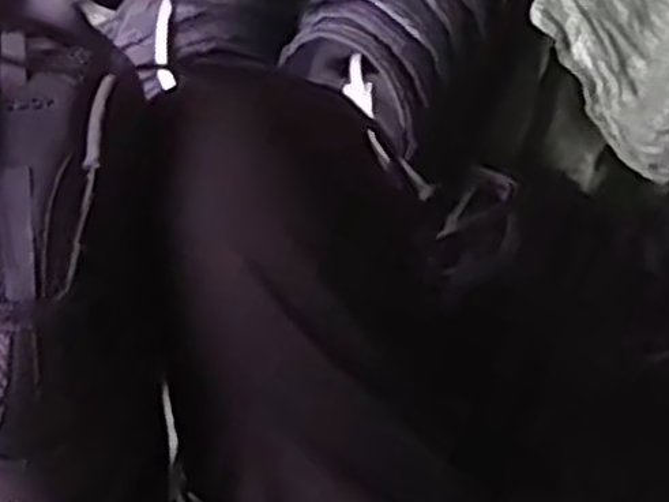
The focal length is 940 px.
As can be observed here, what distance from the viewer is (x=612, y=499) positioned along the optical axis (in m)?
0.812

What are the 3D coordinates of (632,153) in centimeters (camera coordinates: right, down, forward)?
(23.4, -7.8, 75.2)

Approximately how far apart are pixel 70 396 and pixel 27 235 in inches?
2.89

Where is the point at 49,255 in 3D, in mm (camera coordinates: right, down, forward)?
(-123, 2, 397)

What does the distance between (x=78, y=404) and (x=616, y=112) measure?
0.516 m

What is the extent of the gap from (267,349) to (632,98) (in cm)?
44.6

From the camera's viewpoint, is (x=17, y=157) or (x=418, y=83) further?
(x=418, y=83)

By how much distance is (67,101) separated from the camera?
40.8 cm

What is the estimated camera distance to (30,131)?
39.9cm

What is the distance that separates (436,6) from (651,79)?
0.180 m

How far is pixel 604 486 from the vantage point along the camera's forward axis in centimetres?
80.8

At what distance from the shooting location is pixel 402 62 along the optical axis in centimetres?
73.6

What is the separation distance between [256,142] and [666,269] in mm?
470

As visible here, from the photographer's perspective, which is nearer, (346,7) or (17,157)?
(17,157)

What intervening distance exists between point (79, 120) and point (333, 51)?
44.9cm

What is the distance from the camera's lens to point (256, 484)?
0.441 meters

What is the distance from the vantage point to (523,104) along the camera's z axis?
2.849 feet

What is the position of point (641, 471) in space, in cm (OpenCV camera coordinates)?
(25.2, 18.0, 81.2)

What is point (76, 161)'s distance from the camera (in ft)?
1.326

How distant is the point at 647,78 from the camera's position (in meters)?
0.758
